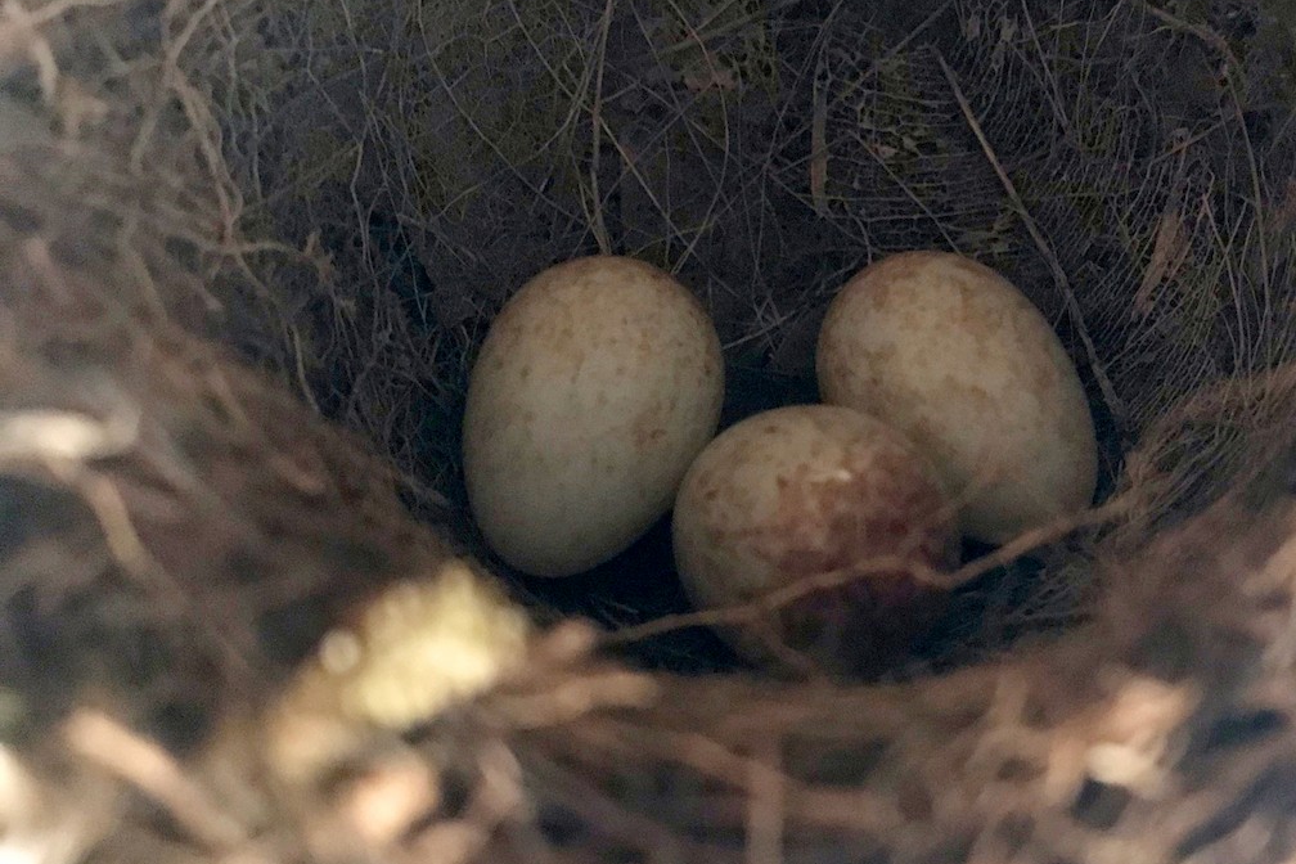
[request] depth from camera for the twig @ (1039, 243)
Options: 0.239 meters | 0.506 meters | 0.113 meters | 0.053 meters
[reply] 0.113 meters
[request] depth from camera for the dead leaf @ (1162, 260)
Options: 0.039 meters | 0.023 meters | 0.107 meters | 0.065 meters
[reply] 0.107 meters
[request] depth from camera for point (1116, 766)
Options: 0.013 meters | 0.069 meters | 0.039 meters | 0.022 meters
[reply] 0.069 meters
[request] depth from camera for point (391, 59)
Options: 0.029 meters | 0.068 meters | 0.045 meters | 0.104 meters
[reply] 0.104 meters
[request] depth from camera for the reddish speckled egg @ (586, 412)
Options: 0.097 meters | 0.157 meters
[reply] 0.097 meters
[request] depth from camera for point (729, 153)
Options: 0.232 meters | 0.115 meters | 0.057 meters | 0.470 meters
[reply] 0.115 meters
